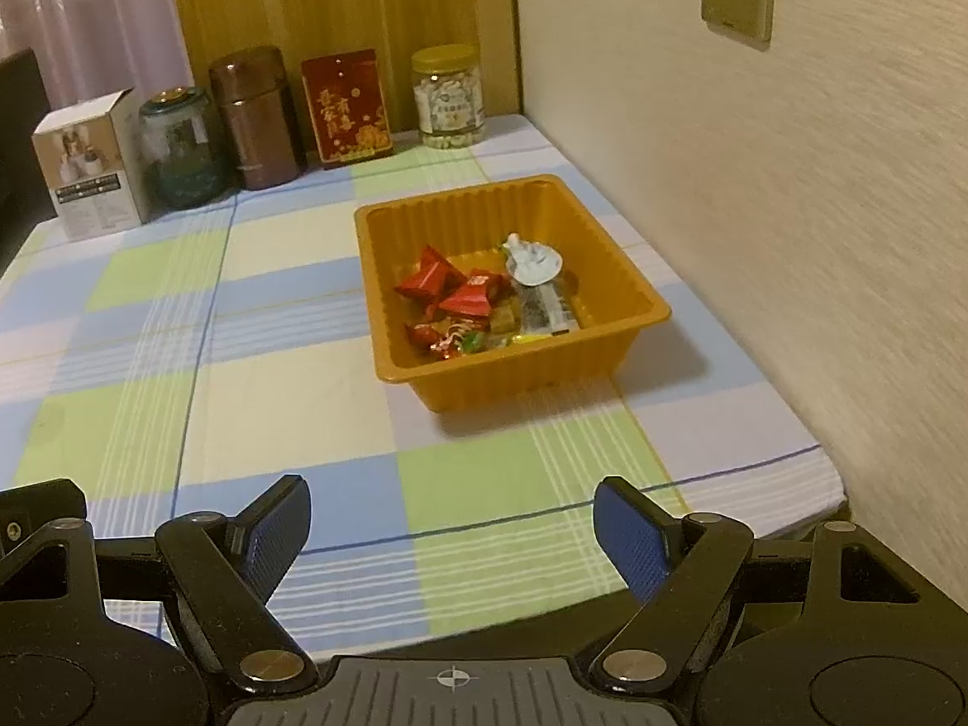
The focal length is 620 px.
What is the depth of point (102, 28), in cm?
140.0
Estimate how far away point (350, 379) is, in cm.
51.0
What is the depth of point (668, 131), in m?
0.532
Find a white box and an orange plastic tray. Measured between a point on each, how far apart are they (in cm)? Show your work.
White box: at (88, 145), depth ≈ 72.2 cm
Orange plastic tray: at (464, 223), depth ≈ 62.6 cm
Difference in the image plane ≈ 53.6 cm
Depth difference = 72.2 - 62.6 = 9.6 cm
Total distance = √(difference in the image plane² + depth difference²) = √(53.6² + 9.6²) = 54.5 cm
